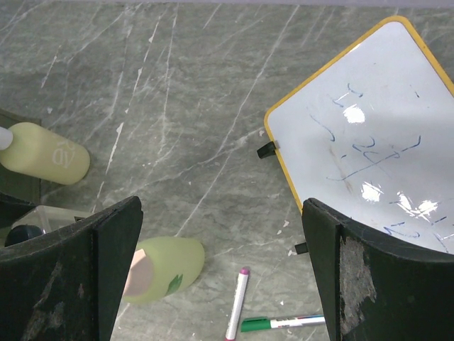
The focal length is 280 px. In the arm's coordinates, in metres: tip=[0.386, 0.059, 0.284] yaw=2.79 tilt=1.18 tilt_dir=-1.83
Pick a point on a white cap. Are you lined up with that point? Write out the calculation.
White cap: pixel (5, 134)
Spot straight below the gripper: (273, 231)
Gap right in the image ≈ -0.344 m
Gap up in the image ≈ 0.123 m
Image right, in the arm's axes = (cos(yaw), sin(yaw)) = (cos(2.79), sin(2.79)) = (-0.939, 0.344)
Image up, in the arm's axes = (-sin(yaw), cos(yaw)) = (-0.344, -0.939)
Move = gap right × image right + gap up × image up = -0.344 × (-0.939, 0.344) + 0.123 × (-0.344, -0.939) = (0.281, -0.234) m
Goal = tip + move = (0.386, 0.059) + (0.281, -0.234) = (0.667, -0.175) m
Distance to move = √(0.281² + (-0.234)²) = 0.366 m
Lined up (within 0.02 m)? 0.366 ≥ 0.02, so no
